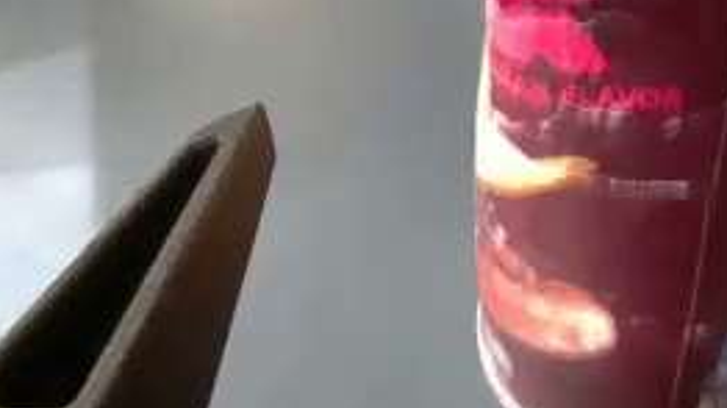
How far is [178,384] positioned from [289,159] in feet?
0.525

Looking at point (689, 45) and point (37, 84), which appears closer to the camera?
point (689, 45)

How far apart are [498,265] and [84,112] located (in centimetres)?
16.1

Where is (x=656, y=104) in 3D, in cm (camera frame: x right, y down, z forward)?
(3.7, -1.3, 11.0)

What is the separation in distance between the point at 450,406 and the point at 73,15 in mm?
176

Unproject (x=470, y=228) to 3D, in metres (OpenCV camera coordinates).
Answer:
(0.028, 0.006, 0.233)

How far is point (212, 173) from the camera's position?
11.0cm

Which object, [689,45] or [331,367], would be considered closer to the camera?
[689,45]

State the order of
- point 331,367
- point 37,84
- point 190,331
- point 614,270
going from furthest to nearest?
point 37,84, point 331,367, point 614,270, point 190,331

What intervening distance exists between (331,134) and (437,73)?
3.5 centimetres

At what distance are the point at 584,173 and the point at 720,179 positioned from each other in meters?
0.019

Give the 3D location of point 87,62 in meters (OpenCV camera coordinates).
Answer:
(-0.078, -0.042, 0.288)

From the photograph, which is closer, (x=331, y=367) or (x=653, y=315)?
(x=653, y=315)

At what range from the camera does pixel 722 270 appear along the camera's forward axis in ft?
0.431

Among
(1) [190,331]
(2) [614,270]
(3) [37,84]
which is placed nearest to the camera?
(1) [190,331]

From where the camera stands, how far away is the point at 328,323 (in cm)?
22.8

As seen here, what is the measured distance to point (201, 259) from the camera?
0.103m

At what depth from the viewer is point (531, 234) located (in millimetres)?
139

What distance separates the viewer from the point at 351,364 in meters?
0.221

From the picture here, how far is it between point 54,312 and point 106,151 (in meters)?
0.177

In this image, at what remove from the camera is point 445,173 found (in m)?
0.244

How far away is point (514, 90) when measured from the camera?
0.122 meters

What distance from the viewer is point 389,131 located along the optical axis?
255 mm
